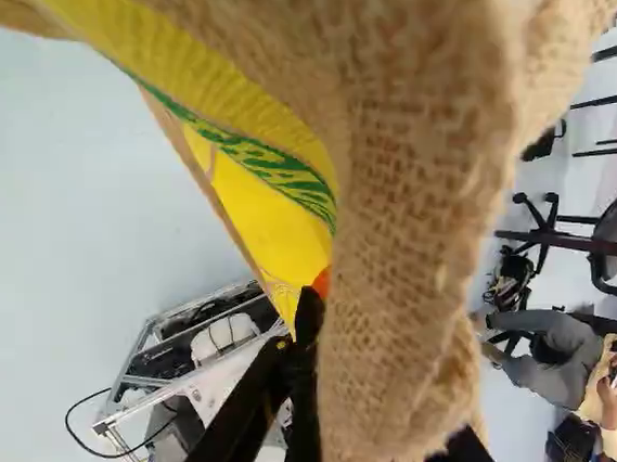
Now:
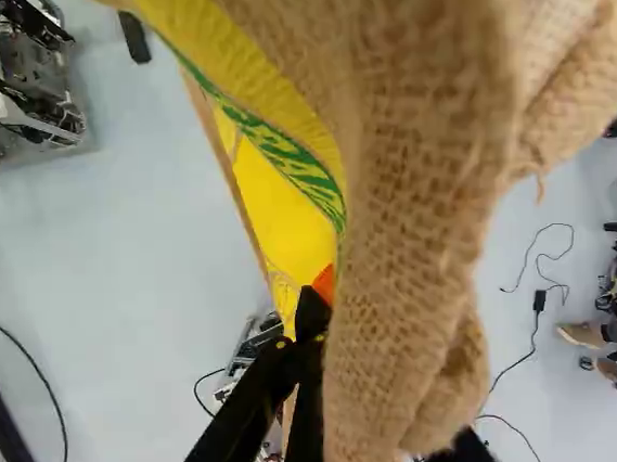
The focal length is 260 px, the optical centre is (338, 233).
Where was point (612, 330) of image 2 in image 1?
[493, 319]
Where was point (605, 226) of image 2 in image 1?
[495, 233]
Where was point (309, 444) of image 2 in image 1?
on the gripper
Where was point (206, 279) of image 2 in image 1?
[87, 274]
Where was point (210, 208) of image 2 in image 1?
[95, 185]
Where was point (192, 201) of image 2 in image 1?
[68, 173]
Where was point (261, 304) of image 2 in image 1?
[165, 304]
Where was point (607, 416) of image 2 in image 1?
[485, 388]
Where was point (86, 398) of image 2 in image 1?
out of view
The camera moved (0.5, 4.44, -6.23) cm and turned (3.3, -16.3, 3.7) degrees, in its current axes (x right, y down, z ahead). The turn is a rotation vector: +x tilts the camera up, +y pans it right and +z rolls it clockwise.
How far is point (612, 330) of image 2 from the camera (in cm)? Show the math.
Match in image 1: (493, 319)
Lens distortion: too large to triangulate
Estimated depth ≈ 130.7 cm
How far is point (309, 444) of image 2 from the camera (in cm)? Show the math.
Match in image 1: it moves with the camera, so can't triangulate
Estimated depth ≈ 8.6 cm
